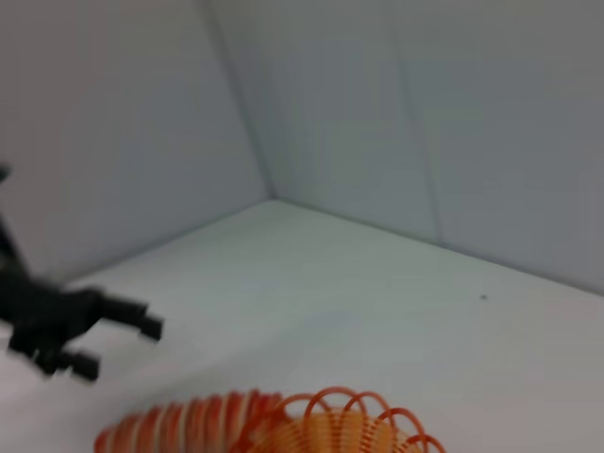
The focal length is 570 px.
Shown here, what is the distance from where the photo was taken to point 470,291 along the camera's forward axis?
21.78 inches

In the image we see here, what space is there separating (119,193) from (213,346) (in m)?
0.430

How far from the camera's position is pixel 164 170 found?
94.9 centimetres

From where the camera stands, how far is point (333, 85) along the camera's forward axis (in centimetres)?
71.3

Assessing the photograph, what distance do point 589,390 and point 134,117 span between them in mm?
755

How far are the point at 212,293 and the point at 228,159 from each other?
0.350 meters

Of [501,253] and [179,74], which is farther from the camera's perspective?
[179,74]

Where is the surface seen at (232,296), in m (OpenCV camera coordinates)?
(-0.091, 0.083, 0.686)

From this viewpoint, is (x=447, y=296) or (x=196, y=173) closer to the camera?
(x=447, y=296)

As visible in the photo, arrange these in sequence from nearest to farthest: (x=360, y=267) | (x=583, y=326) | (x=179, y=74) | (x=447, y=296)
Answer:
1. (x=583, y=326)
2. (x=447, y=296)
3. (x=360, y=267)
4. (x=179, y=74)

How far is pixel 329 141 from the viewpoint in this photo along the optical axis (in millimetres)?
781

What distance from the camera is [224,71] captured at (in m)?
0.970

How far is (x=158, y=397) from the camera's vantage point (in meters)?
0.527

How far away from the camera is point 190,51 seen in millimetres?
939

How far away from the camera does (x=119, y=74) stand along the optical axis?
0.892 metres

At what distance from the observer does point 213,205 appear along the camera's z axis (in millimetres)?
999

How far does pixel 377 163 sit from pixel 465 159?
0.496 feet

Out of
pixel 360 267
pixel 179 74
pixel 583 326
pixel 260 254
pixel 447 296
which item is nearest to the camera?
pixel 583 326

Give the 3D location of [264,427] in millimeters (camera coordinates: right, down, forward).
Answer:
(-30, 140, 401)

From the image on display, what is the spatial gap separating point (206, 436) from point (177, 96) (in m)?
0.661

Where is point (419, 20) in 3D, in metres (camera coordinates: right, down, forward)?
(0.105, -0.196, 0.543)

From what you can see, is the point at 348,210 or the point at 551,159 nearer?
the point at 551,159

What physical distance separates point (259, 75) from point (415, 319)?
493 millimetres
